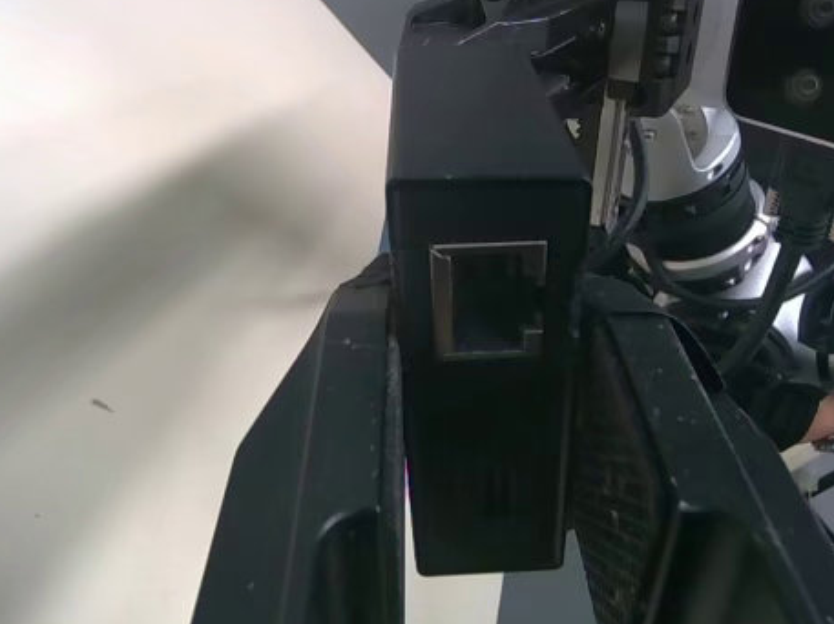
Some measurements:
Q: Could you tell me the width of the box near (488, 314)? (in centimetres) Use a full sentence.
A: The breadth of the box near (488, 314) is about 1.8 centimetres.
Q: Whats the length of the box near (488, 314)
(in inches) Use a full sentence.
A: The physical length of the box near (488, 314) comes to roughly 2.8 inches.
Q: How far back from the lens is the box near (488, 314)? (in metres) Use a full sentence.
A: The camera sees the box near (488, 314) at a depth of 0.075 metres.
